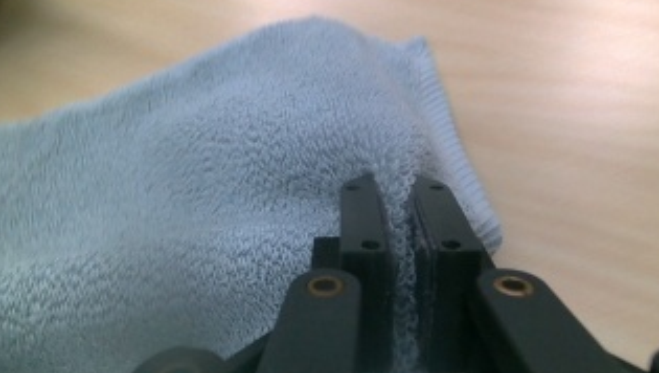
How far away does the towel at column 168, row 239 sit from the point where this was shot in centimetres? Digits only.
=> 12.7
Based on this photo, what's the distance between the towel at column 168, row 239 and the spot at pixel column 38, row 357 in centimetres? Digits only.
=> 4.4
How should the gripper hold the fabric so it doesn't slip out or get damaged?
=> Pinch a fold firmly, then lift slowly.
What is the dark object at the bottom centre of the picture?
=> It is a black two-fingered gripper.
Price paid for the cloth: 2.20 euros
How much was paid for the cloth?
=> The cloth cost 2.20 euros.
Which is the closer of the two, the spot at pixel column 595, row 120 or the spot at pixel column 432, row 252?
=> spot at pixel column 432, row 252
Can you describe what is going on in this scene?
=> A black gripper with two fingers is positioned over a light blue, fluffy towel, with a ridge of the cloth between its fingers. The towel lies on a pale wood-grain surface, and its ribbed edge is visible on the right.
